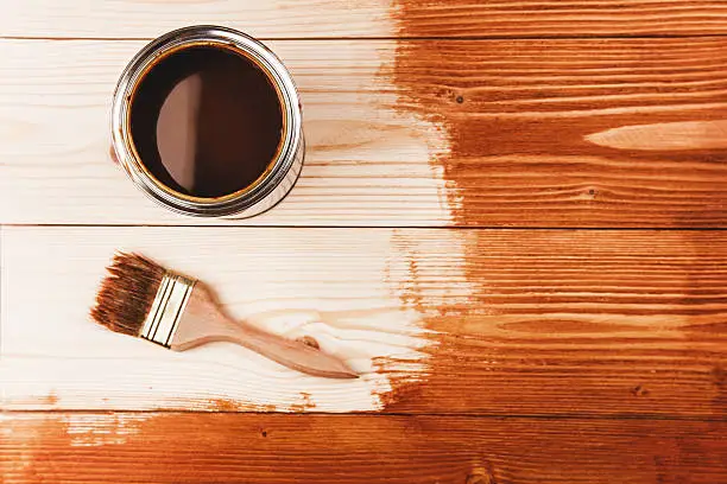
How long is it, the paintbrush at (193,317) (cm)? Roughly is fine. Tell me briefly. The physical length of the paintbrush at (193,317) comes to roughly 18 cm.
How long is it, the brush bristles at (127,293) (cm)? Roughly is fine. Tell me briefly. The physical length of the brush bristles at (127,293) comes to roughly 5 cm.
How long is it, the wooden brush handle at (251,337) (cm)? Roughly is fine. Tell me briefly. The physical length of the wooden brush handle at (251,337) comes to roughly 12 cm.
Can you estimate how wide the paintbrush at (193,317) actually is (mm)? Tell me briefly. The span of the paintbrush at (193,317) from edge to edge is 46 mm.
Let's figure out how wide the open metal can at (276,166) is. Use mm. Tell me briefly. Side to side, the width of the open metal can at (276,166) is about 114 mm.
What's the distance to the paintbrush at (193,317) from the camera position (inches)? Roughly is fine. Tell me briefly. The paintbrush at (193,317) lies at roughly 25 in from the camera.
